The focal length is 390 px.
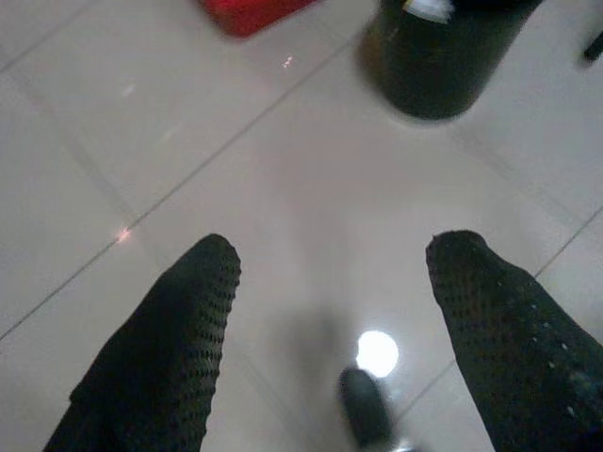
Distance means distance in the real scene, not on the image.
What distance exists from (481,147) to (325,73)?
0.34 meters

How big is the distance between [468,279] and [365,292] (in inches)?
22.26

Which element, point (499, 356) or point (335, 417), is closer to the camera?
point (499, 356)

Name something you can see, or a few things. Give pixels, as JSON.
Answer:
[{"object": "dark bin", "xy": [443, 52]}]

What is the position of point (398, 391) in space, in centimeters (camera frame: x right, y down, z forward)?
(14.3, 25.1, 58.2)

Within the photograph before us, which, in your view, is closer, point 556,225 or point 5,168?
point 556,225

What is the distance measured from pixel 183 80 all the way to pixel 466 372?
854 mm

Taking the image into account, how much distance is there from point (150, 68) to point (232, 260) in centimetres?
86.5

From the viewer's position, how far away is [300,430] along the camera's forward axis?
582 millimetres

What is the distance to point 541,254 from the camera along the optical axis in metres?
0.61

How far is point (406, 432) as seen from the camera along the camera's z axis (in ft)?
1.85

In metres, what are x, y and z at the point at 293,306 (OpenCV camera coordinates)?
(-0.018, 0.134, 0.640)

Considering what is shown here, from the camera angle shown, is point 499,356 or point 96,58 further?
point 96,58

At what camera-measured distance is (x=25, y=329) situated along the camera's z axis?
0.69 metres

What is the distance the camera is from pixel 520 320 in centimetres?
6.4

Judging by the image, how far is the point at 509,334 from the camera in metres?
0.07

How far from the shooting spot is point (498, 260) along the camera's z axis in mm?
77

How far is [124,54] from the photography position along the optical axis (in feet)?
2.74
